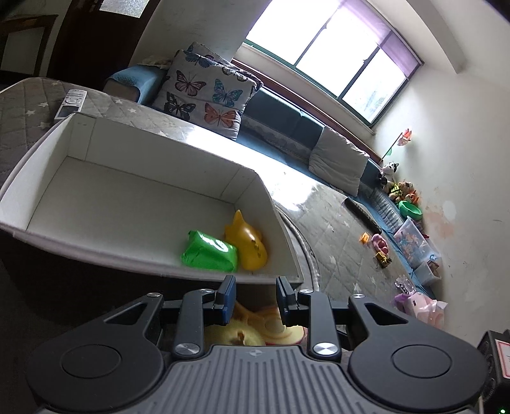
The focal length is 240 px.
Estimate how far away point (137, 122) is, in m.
0.410
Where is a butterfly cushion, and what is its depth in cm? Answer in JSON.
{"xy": [207, 96], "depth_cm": 140.0}
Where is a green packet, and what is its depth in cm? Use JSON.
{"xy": [209, 253], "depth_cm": 24.2}
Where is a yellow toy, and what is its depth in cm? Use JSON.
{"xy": [247, 237], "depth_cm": 28.1}
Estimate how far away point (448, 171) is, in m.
1.759
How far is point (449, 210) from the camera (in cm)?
170.8
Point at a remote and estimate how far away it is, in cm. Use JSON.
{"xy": [72, 103], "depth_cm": 30.3}
